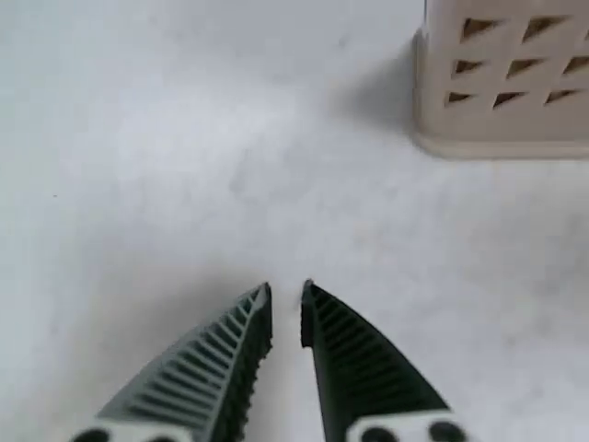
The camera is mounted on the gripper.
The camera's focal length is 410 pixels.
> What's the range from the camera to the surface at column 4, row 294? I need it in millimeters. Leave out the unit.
194
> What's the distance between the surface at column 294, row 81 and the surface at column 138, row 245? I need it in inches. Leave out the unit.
4.2
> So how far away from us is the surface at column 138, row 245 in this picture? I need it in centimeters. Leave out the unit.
18.9
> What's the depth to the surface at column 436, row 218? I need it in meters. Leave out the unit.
0.163
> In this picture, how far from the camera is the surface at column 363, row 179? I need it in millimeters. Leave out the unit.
175
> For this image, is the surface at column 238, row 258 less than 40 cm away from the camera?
Yes
